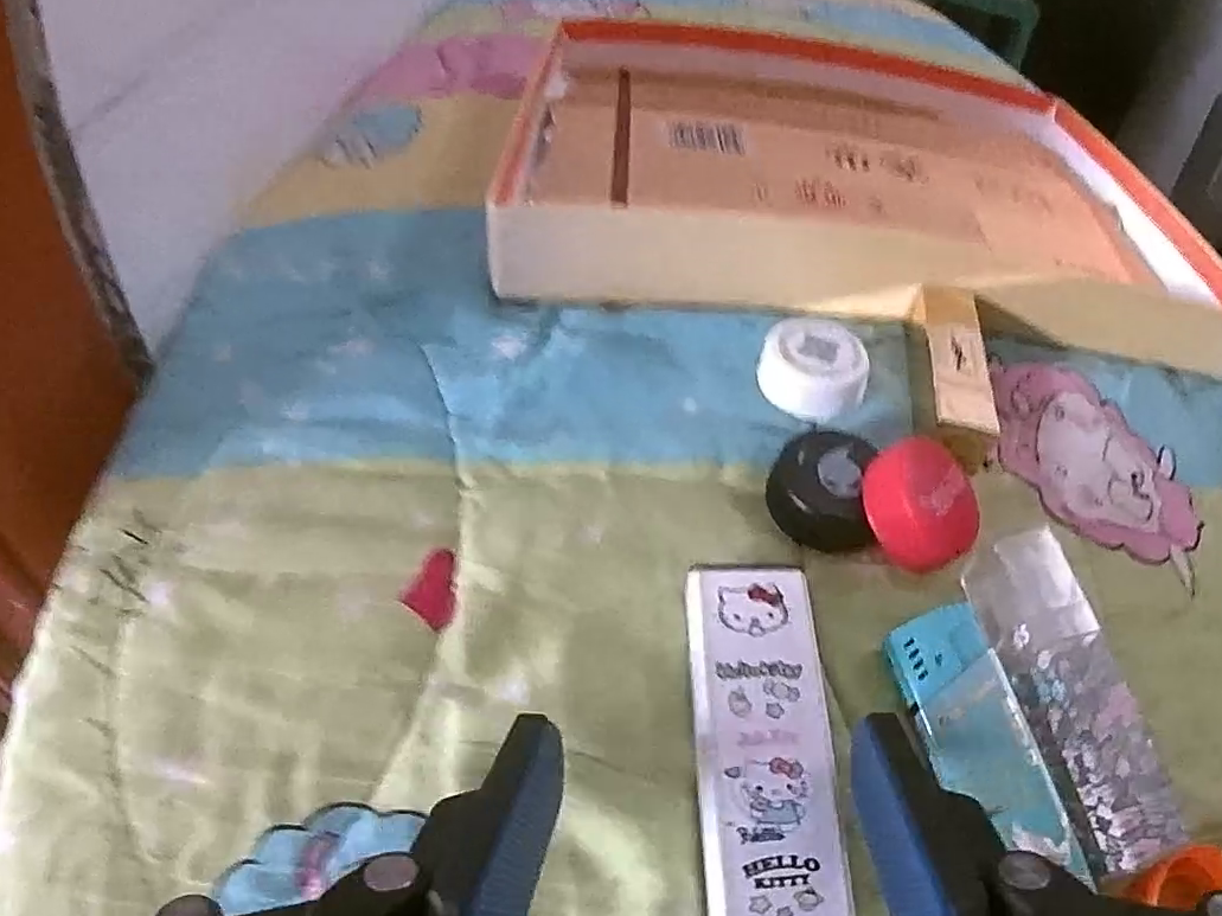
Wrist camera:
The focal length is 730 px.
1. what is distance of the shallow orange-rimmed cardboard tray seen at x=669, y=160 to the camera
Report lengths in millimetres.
259 millimetres
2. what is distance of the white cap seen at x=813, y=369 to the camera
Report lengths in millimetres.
185 millimetres
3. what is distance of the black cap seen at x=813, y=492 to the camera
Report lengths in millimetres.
162 millimetres
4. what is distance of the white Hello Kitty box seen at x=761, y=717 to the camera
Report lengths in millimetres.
131 millimetres
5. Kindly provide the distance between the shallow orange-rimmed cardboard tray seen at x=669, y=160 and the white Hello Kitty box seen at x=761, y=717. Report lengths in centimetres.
22.5 centimetres
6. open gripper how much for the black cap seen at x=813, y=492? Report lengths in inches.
0.9 inches
